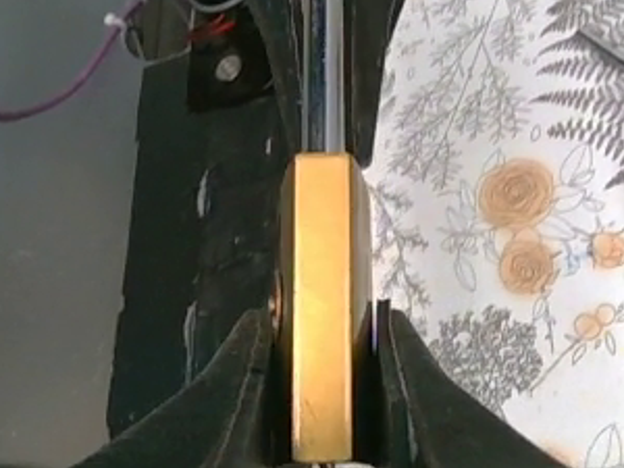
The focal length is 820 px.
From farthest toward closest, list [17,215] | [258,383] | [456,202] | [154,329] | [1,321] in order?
1. [17,215]
2. [1,321]
3. [154,329]
4. [456,202]
5. [258,383]

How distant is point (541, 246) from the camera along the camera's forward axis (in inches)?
15.58

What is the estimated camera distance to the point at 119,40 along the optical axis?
617mm

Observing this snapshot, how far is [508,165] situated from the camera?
42.3cm

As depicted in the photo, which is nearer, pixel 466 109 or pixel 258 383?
pixel 258 383

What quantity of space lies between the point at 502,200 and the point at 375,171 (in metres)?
0.077

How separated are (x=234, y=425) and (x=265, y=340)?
3.3 cm

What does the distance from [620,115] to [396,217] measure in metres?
0.126

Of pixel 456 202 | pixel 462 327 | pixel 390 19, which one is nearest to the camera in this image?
pixel 390 19

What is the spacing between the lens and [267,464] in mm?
124

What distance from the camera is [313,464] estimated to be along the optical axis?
0.118 meters

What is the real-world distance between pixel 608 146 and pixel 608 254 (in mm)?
58

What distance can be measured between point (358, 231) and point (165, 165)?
427mm

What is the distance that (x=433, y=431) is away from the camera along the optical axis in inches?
3.58

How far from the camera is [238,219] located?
1.610ft

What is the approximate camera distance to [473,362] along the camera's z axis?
387mm

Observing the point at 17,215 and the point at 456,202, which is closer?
the point at 456,202

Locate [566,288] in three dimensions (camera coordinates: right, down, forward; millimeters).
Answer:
(120, 25, 381)

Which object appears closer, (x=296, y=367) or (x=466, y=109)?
(x=296, y=367)

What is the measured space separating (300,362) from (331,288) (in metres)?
0.012

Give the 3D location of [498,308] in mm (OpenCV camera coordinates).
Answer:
(90, 36, 393)

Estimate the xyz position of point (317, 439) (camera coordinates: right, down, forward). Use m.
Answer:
(0.001, 0.029, 0.115)

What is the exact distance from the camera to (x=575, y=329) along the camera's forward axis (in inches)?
14.63
